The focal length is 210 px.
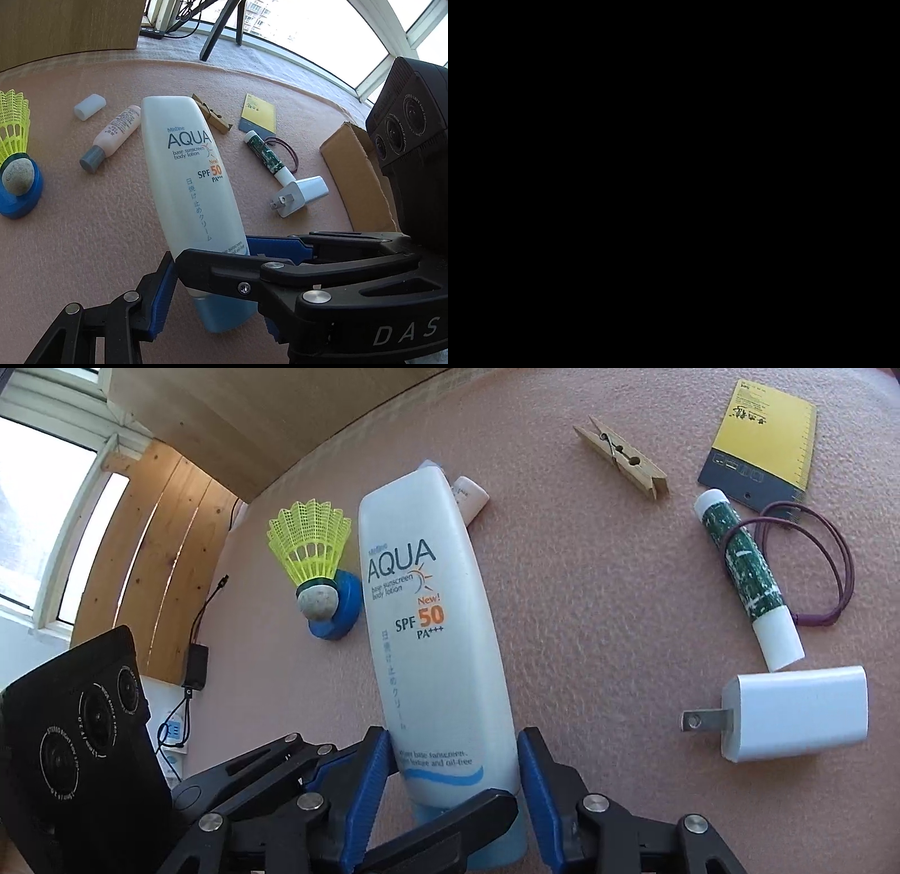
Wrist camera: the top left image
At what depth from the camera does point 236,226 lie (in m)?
0.11

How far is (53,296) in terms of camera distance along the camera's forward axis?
0.08m

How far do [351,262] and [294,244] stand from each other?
6.2 cm

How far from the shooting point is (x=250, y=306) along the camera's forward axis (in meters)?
0.10

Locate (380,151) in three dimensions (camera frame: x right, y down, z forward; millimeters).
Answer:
(105, -24, 109)

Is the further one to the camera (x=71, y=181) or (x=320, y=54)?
(x=320, y=54)

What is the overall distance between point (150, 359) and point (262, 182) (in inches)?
7.19

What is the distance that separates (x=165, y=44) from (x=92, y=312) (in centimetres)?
39.2

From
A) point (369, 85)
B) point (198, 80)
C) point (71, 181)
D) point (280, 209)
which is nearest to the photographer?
point (71, 181)

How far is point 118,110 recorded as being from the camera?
180 millimetres

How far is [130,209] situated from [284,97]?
0.32m

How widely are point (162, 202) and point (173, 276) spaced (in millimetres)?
38

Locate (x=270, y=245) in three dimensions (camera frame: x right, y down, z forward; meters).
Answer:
(0.030, 0.040, 0.125)

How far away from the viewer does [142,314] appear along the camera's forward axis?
2.43 inches

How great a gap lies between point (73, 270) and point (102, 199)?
5.6 cm

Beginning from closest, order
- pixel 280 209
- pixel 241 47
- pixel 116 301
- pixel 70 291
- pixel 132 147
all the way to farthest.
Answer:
pixel 116 301 → pixel 70 291 → pixel 132 147 → pixel 280 209 → pixel 241 47

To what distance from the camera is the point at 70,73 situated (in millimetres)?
183

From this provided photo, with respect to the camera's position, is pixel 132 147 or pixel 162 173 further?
pixel 132 147

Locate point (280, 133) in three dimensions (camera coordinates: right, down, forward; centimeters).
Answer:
(7.6, -6.6, 26.6)

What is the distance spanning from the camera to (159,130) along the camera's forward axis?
103 millimetres

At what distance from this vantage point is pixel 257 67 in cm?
38.5

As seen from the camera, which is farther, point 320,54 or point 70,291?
point 320,54

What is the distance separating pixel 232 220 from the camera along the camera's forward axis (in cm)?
10.9
